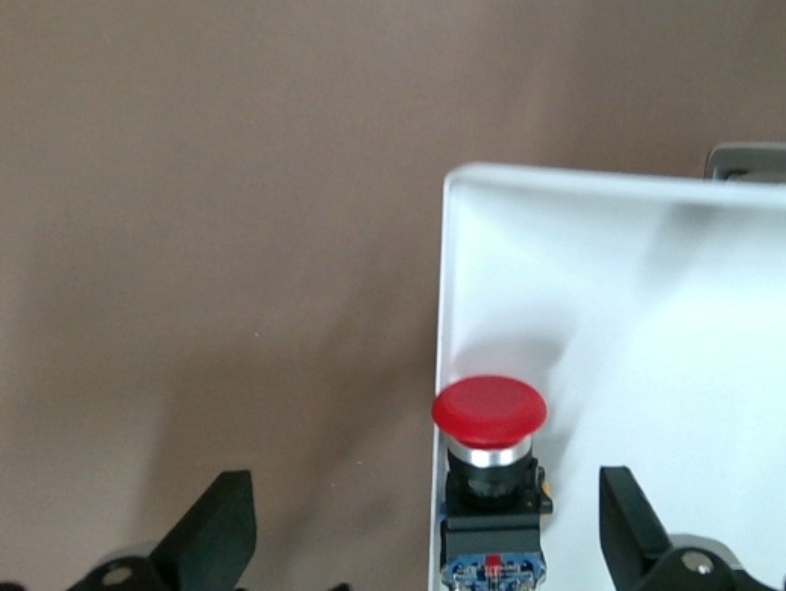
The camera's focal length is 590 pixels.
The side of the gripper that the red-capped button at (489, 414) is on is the right.
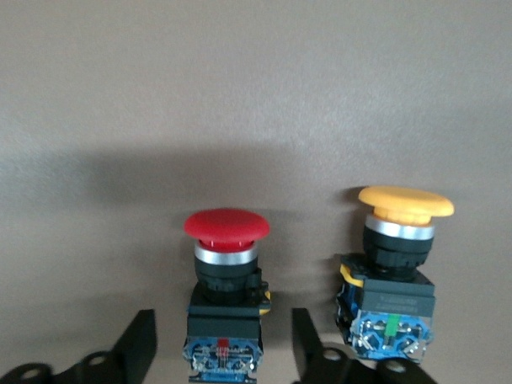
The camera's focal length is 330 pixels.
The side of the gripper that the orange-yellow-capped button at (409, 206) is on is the right.
